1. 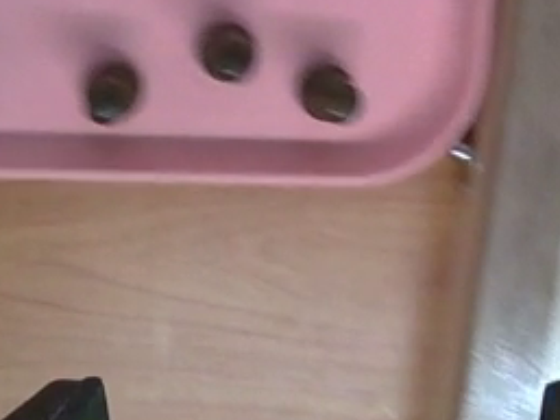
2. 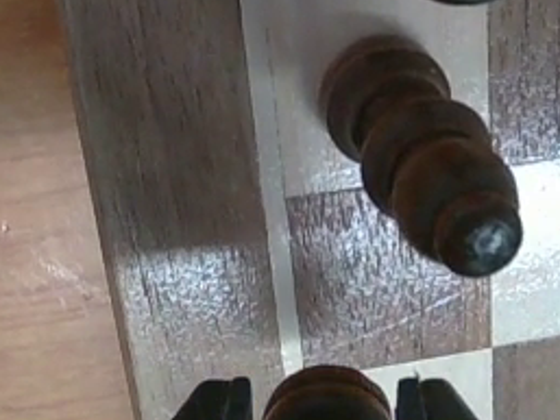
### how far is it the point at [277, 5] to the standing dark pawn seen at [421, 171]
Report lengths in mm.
approx 37 mm

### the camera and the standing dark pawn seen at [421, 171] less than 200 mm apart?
yep

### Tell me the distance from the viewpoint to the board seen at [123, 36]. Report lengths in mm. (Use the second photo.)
Maybe 109 mm.

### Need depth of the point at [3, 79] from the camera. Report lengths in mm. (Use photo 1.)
221 mm.

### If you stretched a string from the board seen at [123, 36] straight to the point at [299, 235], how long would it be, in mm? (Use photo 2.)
38 mm or so.

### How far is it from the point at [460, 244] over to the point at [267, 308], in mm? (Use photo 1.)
Roughly 58 mm.

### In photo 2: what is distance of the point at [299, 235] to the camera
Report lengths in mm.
The point at [299, 235] sits about 123 mm away.

